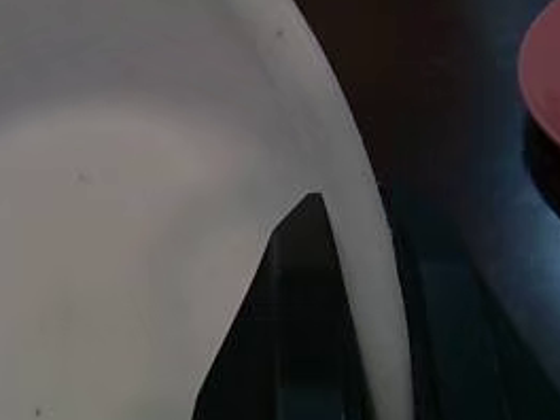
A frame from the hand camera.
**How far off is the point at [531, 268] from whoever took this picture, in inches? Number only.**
11.1

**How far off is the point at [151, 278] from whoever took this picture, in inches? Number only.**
5.1

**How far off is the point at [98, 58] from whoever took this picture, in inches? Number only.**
5.0

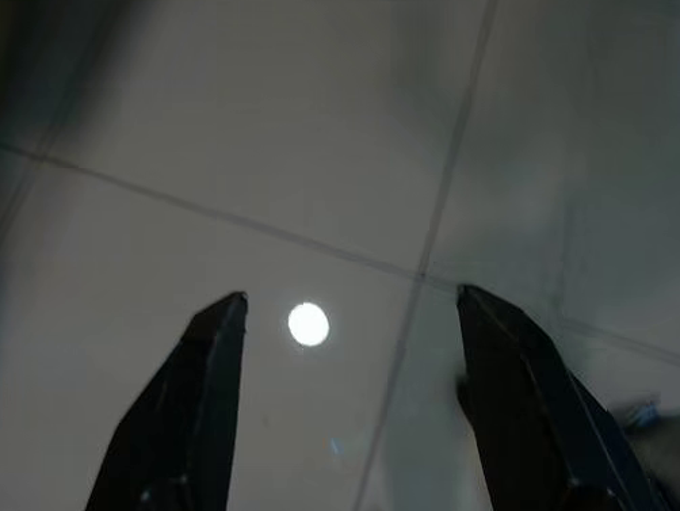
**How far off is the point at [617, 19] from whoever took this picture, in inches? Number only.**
35.2

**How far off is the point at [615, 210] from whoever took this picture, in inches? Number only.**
33.0

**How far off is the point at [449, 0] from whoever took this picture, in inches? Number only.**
34.7

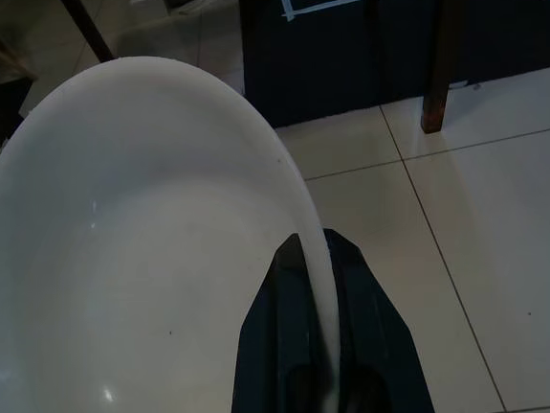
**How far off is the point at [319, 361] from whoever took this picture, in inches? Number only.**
2.8

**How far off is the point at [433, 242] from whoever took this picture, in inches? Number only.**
31.8

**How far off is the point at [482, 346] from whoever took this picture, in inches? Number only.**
26.9

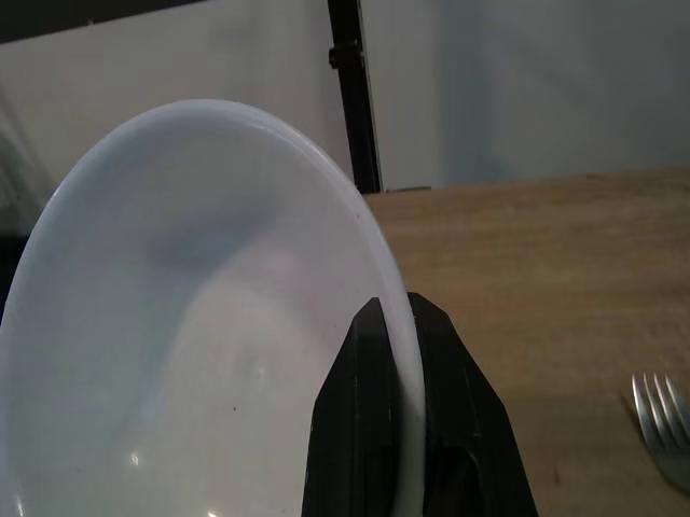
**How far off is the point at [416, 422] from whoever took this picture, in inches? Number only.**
2.8

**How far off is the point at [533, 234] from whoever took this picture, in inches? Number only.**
15.5

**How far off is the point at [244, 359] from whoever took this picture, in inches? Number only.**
5.2

